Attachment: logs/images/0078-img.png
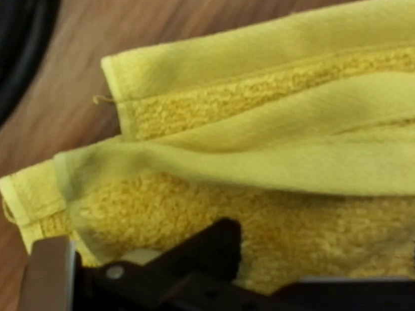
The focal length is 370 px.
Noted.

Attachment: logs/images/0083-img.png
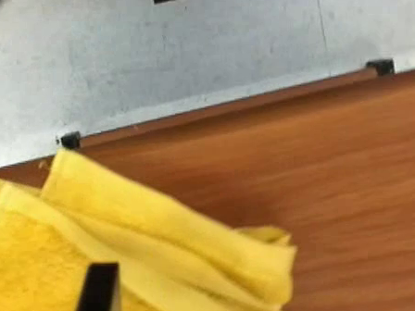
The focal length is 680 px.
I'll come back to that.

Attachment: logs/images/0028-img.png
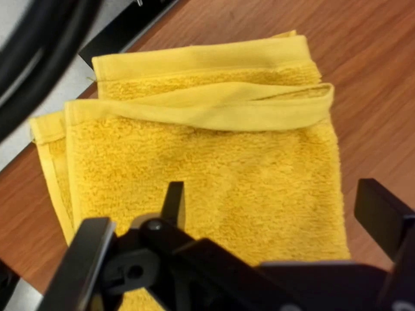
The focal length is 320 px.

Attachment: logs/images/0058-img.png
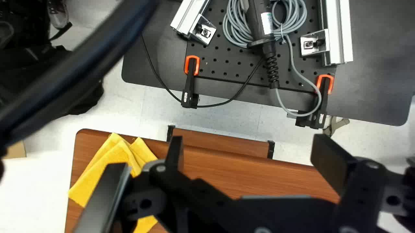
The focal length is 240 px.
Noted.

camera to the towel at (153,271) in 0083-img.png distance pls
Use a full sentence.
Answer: Along the camera's viewing axis, the towel at (153,271) in 0083-img.png is 32.7 cm out.
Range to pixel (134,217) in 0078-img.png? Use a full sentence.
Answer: By my estimate, pixel (134,217) in 0078-img.png is 13.7 cm from the camera.
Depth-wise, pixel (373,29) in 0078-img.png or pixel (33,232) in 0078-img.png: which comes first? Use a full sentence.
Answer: Looking at pixel (373,29) in 0078-img.png and pixel (33,232) in 0078-img.png, the camera sits closer to pixel (373,29) in 0078-img.png.
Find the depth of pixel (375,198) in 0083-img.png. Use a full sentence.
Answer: Pixel (375,198) in 0083-img.png is at a depth of 36.0 cm.
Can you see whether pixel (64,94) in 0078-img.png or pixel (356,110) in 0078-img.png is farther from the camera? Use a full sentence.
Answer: Measured from the camera, the farther of pixel (64,94) in 0078-img.png and pixel (356,110) in 0078-img.png is pixel (64,94) in 0078-img.png.
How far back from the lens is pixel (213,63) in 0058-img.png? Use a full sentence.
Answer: The estimated depth of pixel (213,63) in 0058-img.png from the camera is 47.1 cm.
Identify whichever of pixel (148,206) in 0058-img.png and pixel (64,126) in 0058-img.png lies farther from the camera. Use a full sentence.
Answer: In terms of distance to the camera, between pixel (148,206) in 0058-img.png and pixel (64,126) in 0058-img.png the larger belongs to pixel (64,126) in 0058-img.png.
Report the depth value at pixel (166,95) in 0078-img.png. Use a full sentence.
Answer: From the lens, pixel (166,95) in 0078-img.png is about 13.4 cm away.
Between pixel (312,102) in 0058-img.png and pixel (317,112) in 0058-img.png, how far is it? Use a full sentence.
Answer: Taking depth into account, pixel (317,112) in 0058-img.png and pixel (312,102) in 0058-img.png are 2.5 cm apart.
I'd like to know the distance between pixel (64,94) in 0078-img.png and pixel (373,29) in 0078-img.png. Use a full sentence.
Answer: The segment joining pixel (64,94) in 0078-img.png and pixel (373,29) in 0078-img.png has a length of 11.4 cm.
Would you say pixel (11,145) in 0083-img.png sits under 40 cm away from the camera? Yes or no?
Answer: No.
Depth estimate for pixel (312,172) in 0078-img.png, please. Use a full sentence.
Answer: Along the camera's viewing axis, pixel (312,172) in 0078-img.png is 11.9 cm out.
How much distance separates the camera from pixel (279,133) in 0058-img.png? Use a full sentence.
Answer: The z-distance from the camera to pixel (279,133) in 0058-img.png is 114.9 cm.
